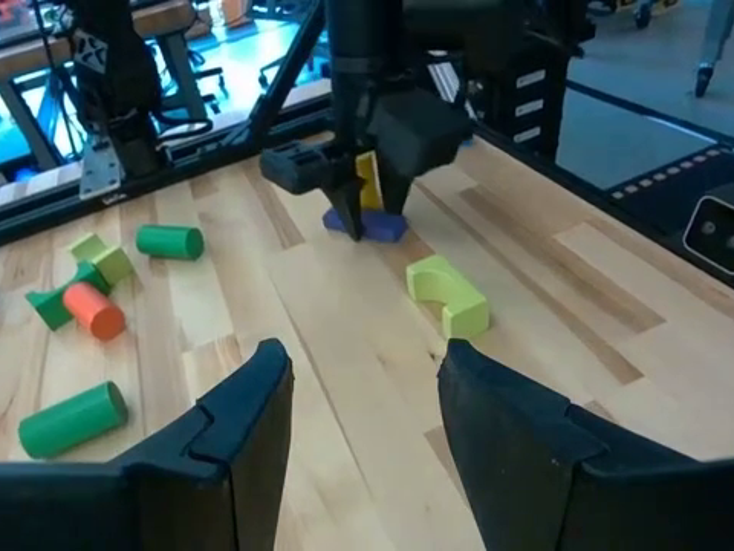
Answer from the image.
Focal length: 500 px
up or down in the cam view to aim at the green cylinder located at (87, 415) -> down
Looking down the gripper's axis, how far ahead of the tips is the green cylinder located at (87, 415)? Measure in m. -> roughly 0.179 m
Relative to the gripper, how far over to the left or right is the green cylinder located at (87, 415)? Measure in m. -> left 0.163 m
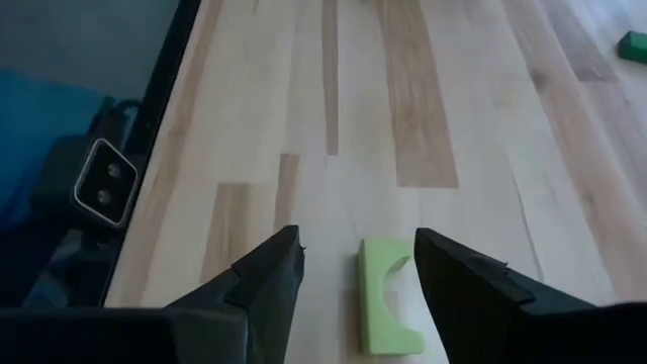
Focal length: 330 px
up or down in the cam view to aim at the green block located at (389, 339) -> down
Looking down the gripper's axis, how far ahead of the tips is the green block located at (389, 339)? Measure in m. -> roughly 0.030 m
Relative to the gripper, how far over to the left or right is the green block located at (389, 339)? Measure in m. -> right 0.020 m
